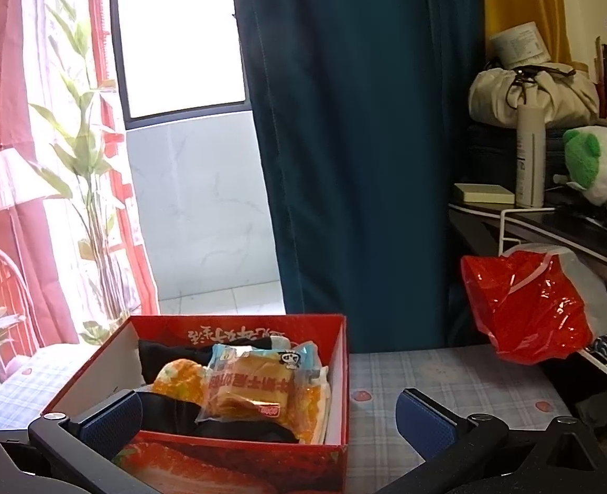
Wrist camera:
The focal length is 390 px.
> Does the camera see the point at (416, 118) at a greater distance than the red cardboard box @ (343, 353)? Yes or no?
yes
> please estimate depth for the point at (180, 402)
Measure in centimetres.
38.0
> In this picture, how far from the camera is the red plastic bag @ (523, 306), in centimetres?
39.6
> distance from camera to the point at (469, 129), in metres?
0.672
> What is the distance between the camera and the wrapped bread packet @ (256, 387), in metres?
0.383
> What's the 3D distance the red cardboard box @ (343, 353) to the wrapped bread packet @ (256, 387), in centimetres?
10.2
